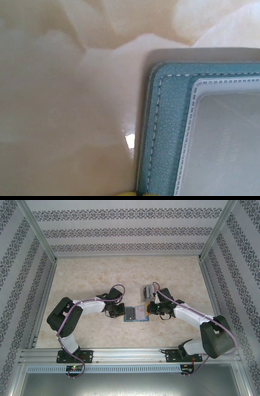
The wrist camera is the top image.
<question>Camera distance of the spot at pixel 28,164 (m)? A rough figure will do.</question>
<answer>The camera is 0.07 m from the spot at pixel 28,164.</answer>
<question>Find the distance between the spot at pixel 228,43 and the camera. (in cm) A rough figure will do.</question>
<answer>Close to 9 cm.</answer>
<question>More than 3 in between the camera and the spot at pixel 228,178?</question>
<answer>Yes.</answer>
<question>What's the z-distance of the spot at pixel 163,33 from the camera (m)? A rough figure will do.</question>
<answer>It's roughly 0.08 m from the lens.</answer>
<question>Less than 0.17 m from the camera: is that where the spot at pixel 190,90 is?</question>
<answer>Yes.</answer>
